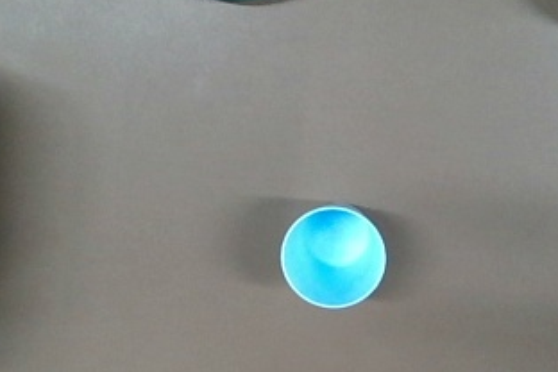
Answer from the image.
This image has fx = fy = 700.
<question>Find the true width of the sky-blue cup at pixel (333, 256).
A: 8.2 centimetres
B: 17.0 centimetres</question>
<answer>A</answer>
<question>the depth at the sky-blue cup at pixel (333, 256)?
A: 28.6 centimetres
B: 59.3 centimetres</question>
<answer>B</answer>
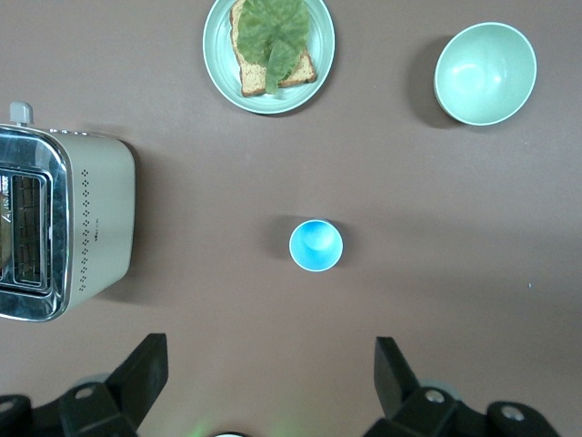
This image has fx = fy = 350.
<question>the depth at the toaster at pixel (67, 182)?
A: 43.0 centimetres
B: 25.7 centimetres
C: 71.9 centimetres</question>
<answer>A</answer>
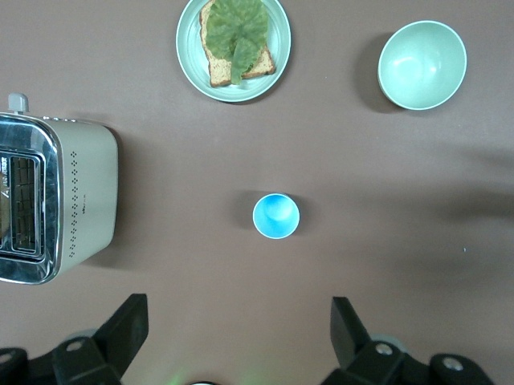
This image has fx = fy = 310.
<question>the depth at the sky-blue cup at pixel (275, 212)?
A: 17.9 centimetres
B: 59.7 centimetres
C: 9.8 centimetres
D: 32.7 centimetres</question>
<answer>B</answer>
